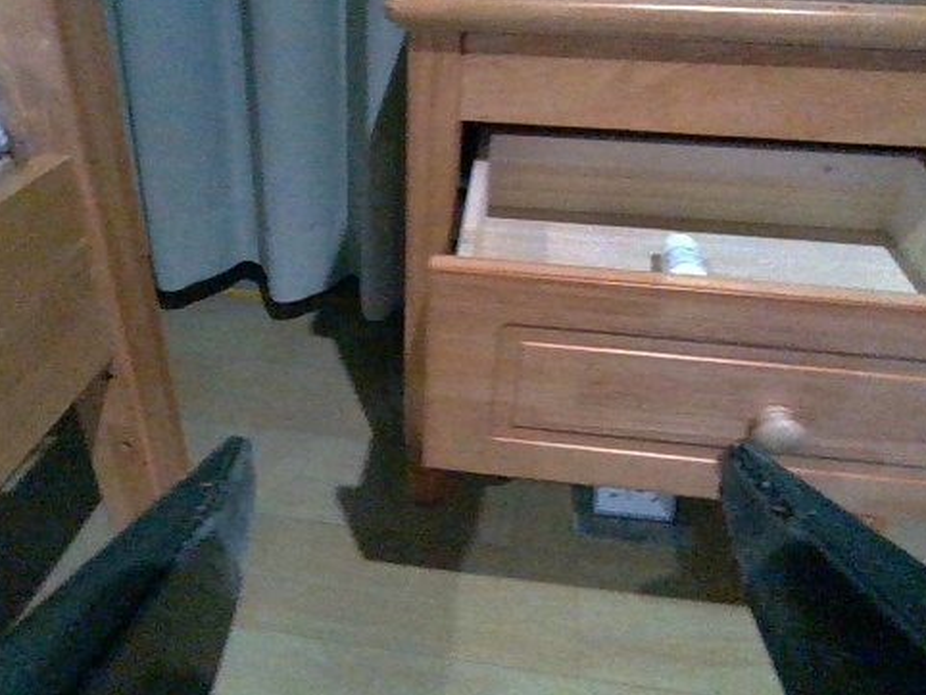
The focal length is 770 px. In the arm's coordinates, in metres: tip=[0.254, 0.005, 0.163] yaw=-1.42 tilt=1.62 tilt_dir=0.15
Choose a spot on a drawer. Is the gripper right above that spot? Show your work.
Drawer: pixel (723, 394)
Going straight down, the gripper lands: below the picture
Offset right in the picture ≈ 0.156 m
Offset up in the picture ≈ 0.253 m
Picture right, in the arm's axes = (cos(yaw), sin(yaw)) = (cos(-1.42), sin(-1.42)) = (0.150, -0.989)
Picture up, in the arm's axes = (-sin(yaw), cos(yaw)) = (0.989, 0.150)
Move = offset right × picture right + offset up × picture up = 0.156 × (0.150, -0.989) + 0.253 × (0.989, 0.150) = (0.274, -0.116) m
Target = tip + move = (0.254, 0.005) + (0.274, -0.116) = (0.528, -0.111) m
Length of the move = √(0.274² + (-0.116)²) = 0.298 m
Lined up (within 0.02 m)? 0.298 ≥ 0.02, so no
